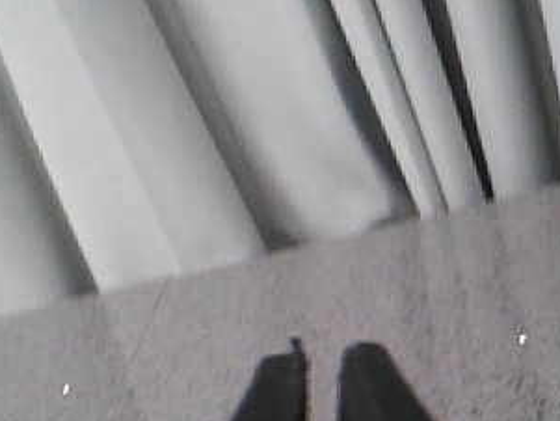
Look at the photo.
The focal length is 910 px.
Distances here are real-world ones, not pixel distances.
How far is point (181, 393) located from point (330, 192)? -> Around 215 mm.
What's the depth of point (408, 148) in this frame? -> Around 631 mm.
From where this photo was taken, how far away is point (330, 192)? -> Around 668 mm.
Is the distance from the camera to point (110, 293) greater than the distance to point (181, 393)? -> Yes.
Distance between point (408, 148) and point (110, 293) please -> Around 243 mm.
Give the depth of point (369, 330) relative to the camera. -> Around 507 mm.
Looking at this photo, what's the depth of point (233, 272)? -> Around 647 mm.
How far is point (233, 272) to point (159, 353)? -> Around 102 mm.
